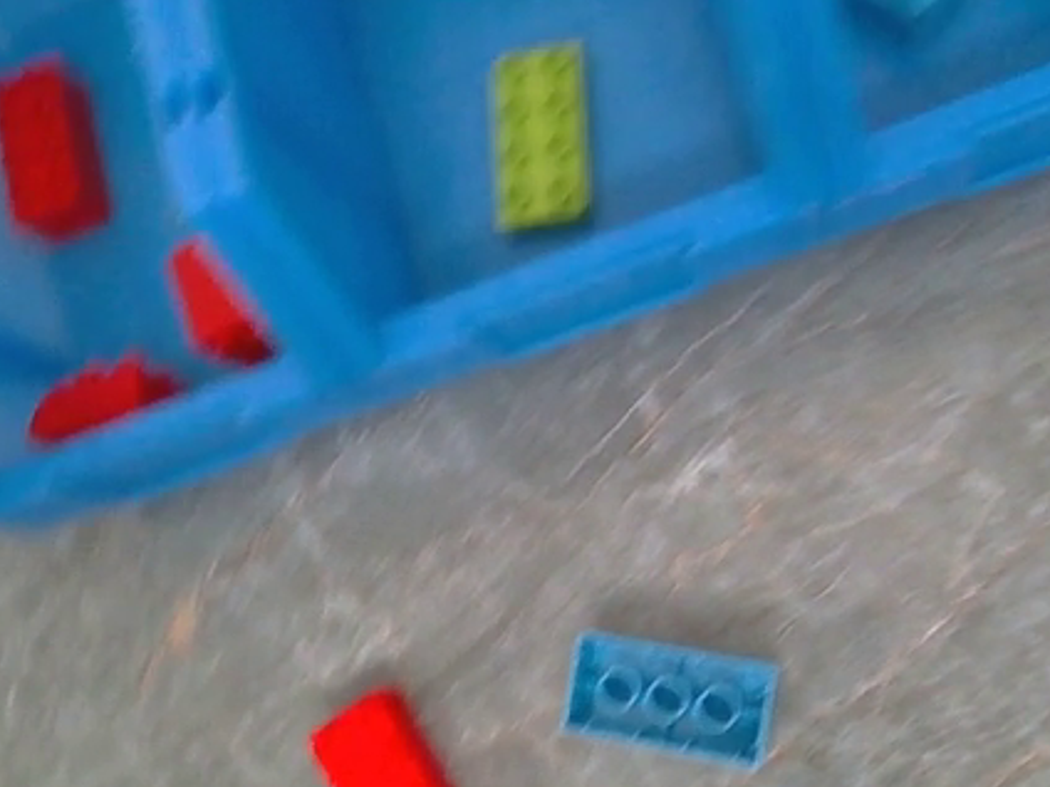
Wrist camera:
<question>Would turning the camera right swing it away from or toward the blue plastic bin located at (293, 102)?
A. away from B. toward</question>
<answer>A.</answer>
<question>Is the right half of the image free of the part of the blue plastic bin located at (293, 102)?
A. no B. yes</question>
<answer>B.</answer>
